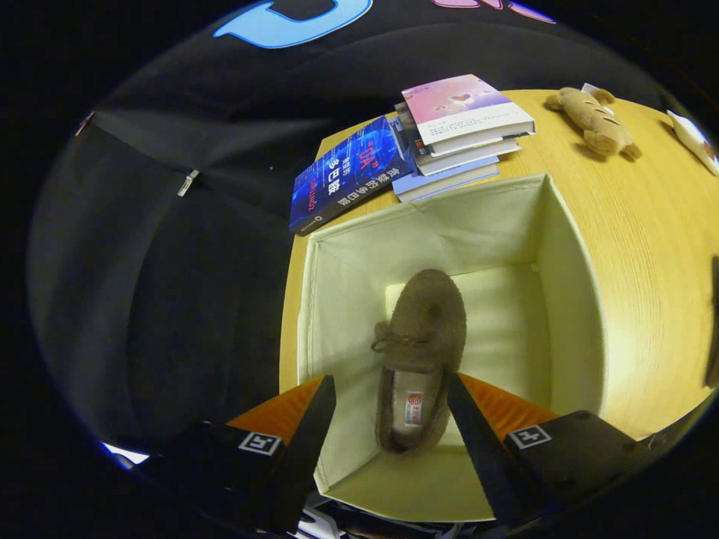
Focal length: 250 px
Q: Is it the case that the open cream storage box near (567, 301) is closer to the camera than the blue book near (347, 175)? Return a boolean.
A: True
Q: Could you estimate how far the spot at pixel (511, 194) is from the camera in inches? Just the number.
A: 5.6
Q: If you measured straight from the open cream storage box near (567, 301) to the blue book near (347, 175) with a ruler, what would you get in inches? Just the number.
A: 15.0
